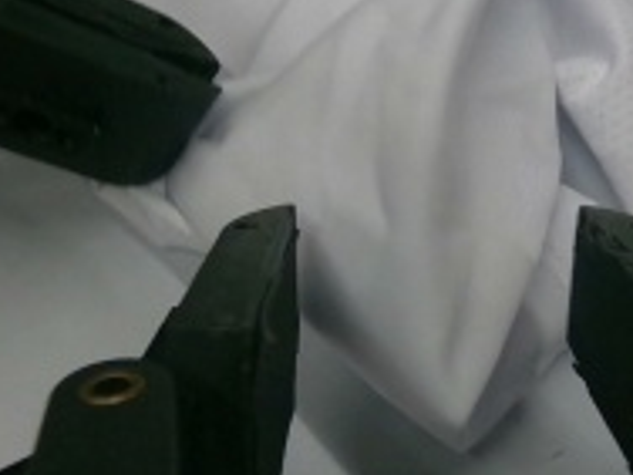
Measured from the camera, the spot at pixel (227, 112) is 5.1 inches away.
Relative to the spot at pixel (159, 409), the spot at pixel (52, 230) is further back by 3.1 inches.
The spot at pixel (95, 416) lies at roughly 2.5 inches from the camera.
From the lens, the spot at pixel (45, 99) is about 4.7 inches away.
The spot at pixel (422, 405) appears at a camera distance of 3.5 inches.
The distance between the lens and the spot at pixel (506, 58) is 4.6 inches.
